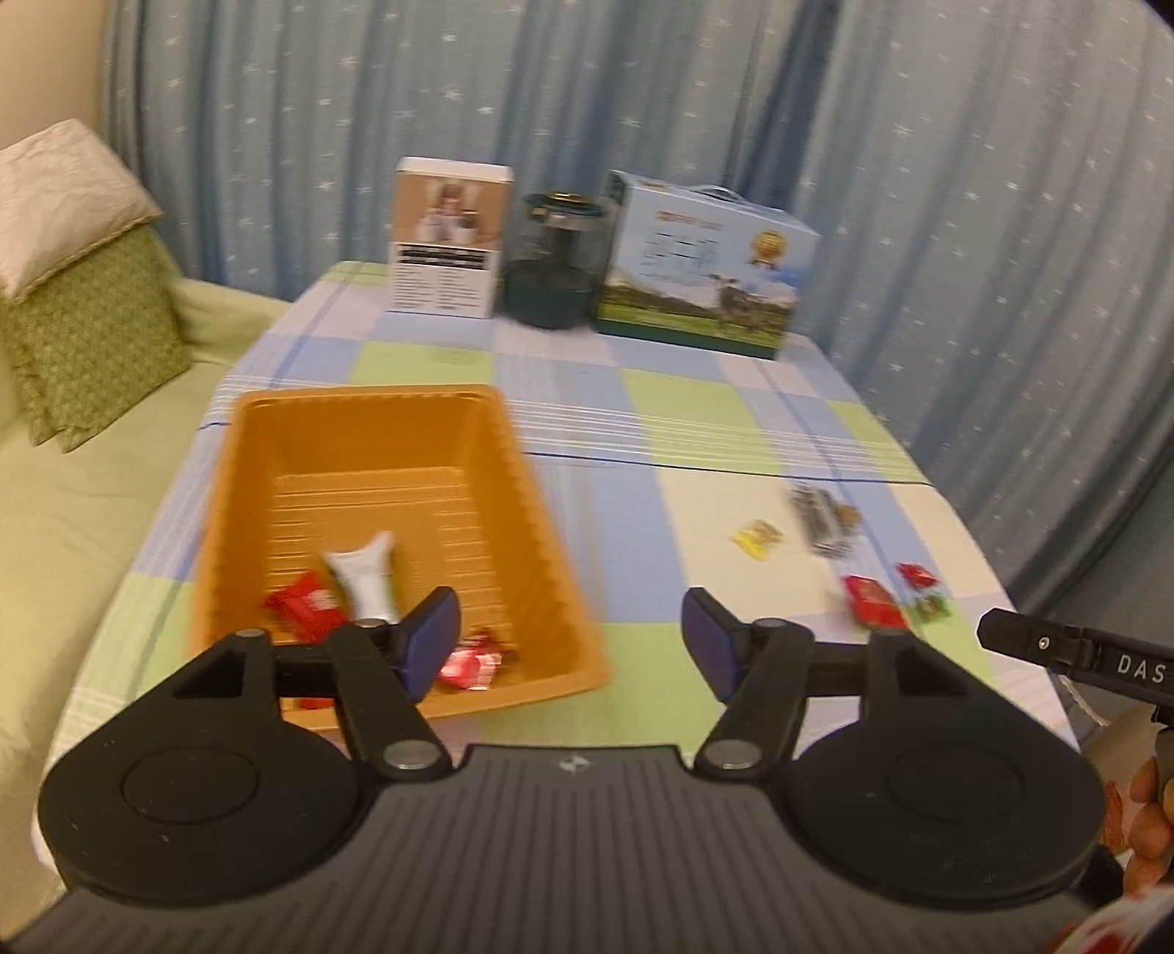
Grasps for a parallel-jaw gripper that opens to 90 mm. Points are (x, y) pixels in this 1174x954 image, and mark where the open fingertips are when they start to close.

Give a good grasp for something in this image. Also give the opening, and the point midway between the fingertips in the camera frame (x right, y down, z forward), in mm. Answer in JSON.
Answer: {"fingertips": [[781, 504], [860, 545]], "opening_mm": 89, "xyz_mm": [234, 57, 481]}

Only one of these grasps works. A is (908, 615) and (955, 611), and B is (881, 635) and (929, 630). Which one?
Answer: A

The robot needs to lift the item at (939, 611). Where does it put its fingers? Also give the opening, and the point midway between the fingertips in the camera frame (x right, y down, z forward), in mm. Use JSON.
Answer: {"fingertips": [[903, 613], [956, 608]], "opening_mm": 82, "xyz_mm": [332, 136, 418]}

